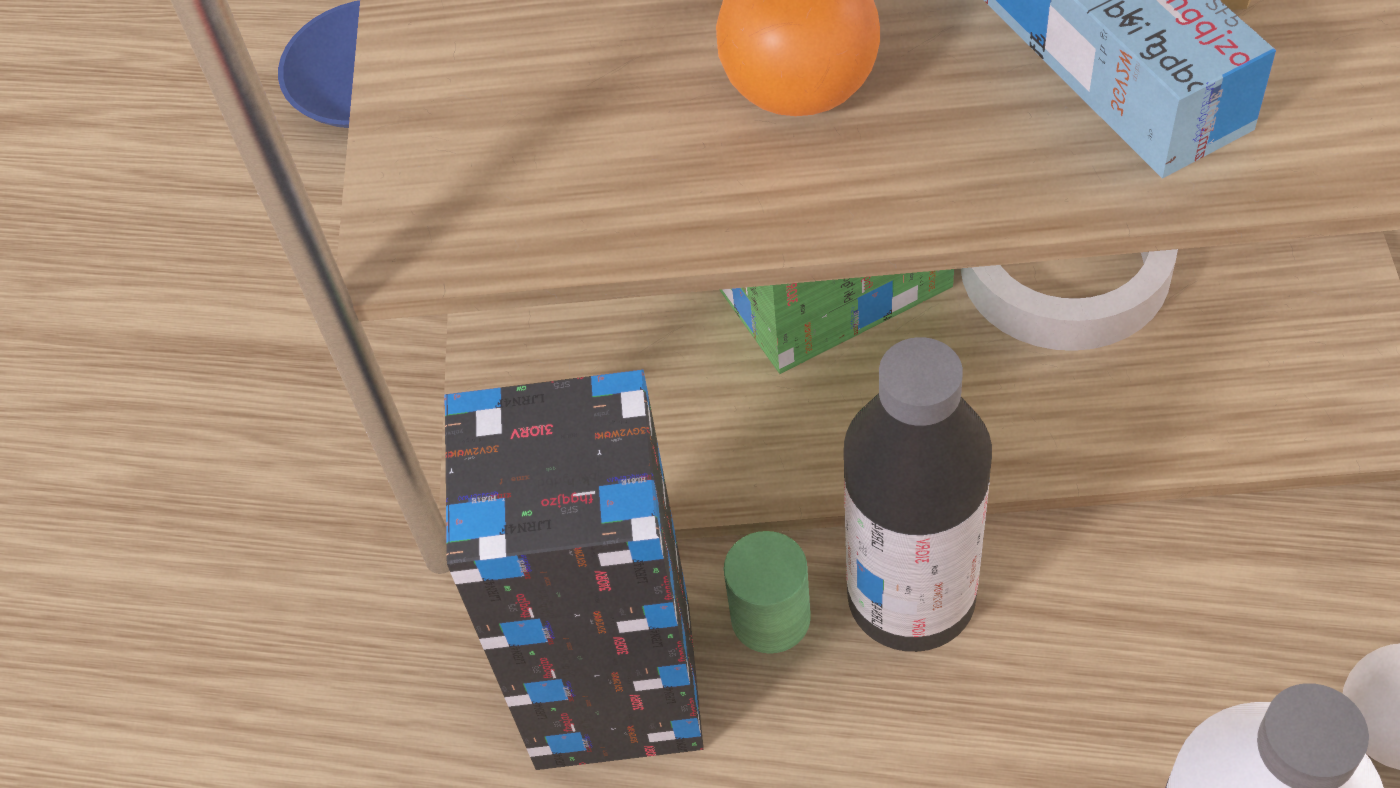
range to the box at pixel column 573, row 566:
0.588 m
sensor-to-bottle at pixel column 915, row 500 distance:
0.646 m
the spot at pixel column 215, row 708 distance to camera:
0.761 m
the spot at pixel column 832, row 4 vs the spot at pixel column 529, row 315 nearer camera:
the spot at pixel column 832, row 4
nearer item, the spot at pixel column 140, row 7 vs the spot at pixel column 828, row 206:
the spot at pixel column 828, row 206
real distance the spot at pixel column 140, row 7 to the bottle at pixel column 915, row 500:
0.618 m
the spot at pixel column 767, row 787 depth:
0.720 m
